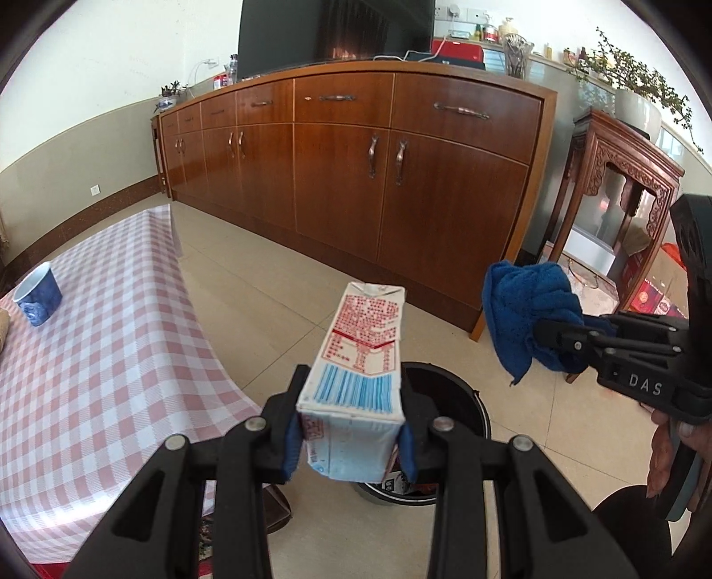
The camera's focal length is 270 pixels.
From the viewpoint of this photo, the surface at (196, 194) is 149.3 cm away.
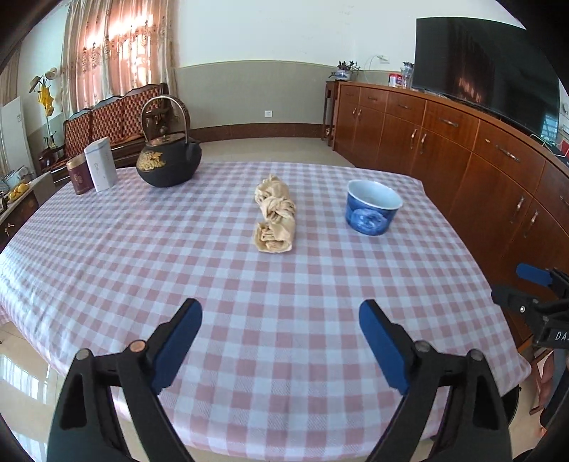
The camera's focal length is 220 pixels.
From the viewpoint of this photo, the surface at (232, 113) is 215.5 cm away.
